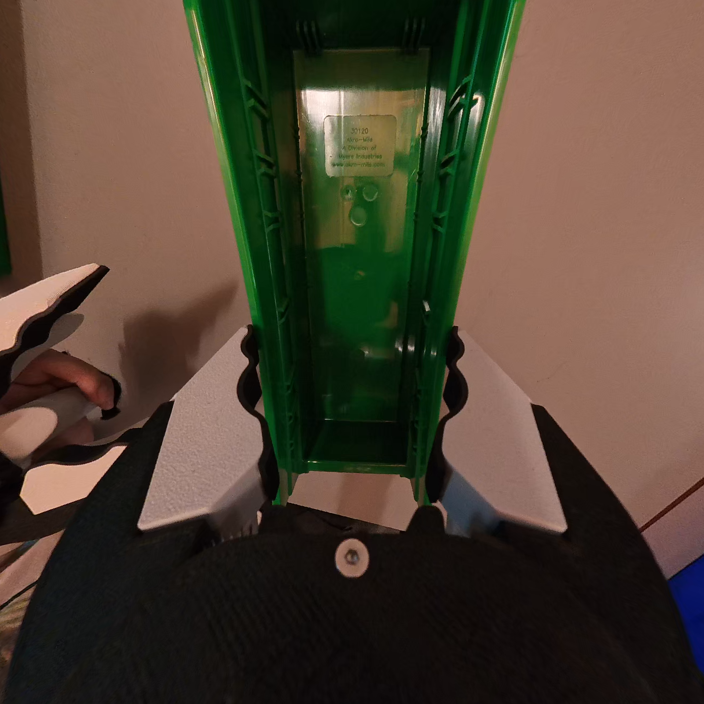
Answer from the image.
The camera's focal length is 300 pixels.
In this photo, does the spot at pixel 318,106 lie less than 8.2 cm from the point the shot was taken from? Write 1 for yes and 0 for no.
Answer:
0
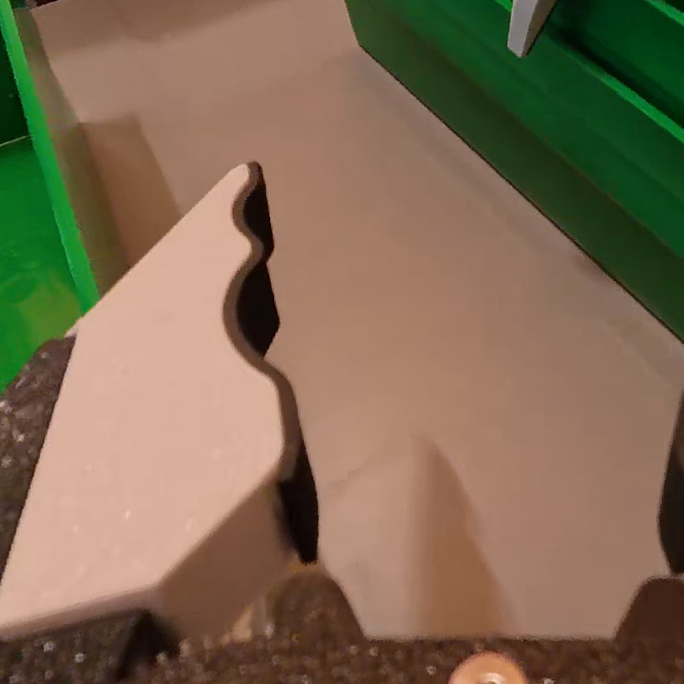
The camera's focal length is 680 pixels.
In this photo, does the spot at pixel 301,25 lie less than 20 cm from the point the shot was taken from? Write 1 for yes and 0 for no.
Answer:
0
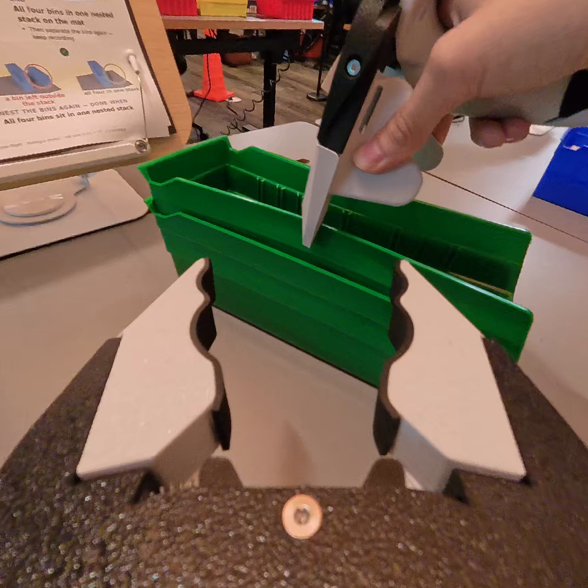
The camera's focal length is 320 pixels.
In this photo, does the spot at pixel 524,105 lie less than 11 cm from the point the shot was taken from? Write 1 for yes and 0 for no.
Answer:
0
